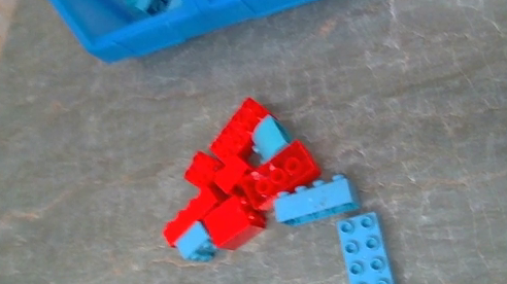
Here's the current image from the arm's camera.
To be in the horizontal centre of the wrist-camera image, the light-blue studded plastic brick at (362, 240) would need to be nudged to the left.
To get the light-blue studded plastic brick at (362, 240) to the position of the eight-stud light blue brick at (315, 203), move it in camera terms 1.4 inches to the left, 1.1 inches up and 0.3 inches forward.
